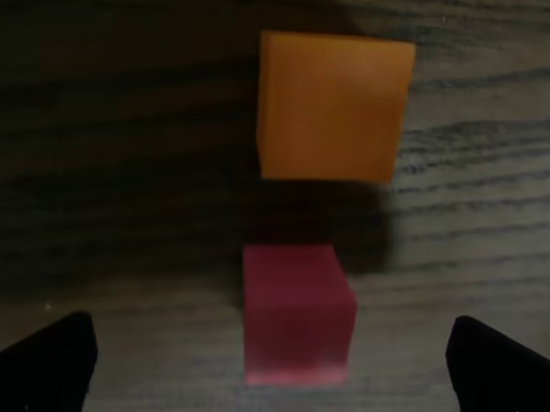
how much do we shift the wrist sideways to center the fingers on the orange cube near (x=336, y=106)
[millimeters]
12 millimeters to the right

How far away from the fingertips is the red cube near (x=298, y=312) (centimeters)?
1.5 centimeters

